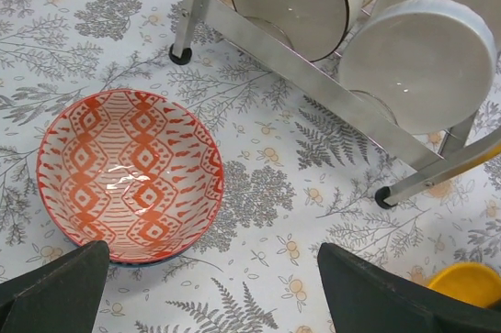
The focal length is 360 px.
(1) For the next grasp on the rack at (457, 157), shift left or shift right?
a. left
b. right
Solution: b
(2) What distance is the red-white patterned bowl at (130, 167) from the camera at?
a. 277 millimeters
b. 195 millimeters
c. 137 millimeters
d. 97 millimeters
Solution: a
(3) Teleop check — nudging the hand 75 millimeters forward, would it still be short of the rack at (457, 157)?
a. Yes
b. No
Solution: a
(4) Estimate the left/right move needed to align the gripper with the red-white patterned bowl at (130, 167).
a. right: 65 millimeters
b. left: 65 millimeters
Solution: b
